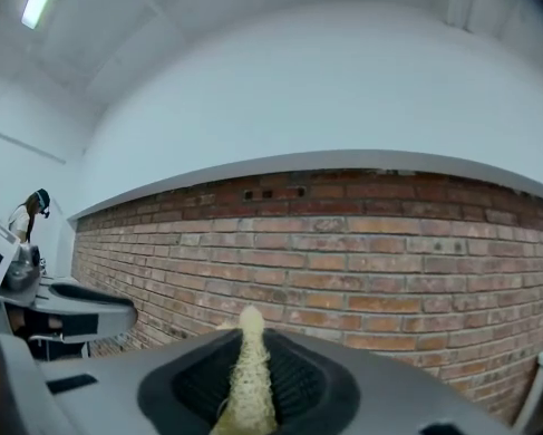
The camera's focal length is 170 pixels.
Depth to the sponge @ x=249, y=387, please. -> 69 mm
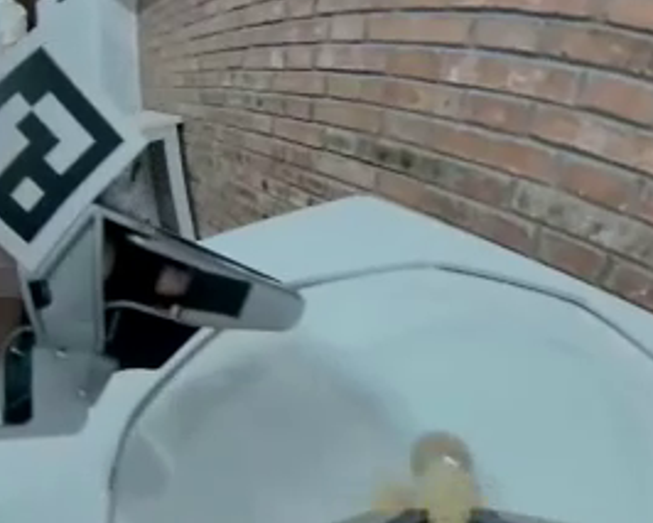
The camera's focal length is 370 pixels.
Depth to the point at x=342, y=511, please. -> 193 mm
